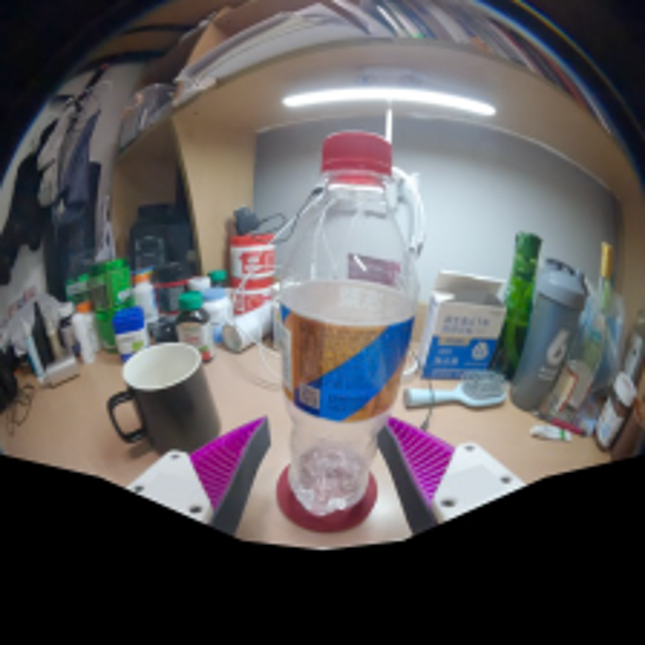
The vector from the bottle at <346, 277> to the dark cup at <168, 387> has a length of 18.4 cm.
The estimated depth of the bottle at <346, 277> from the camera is 8.6 cm.
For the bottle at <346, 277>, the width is 5.0 cm.
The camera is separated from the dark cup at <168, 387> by 18.0 cm.
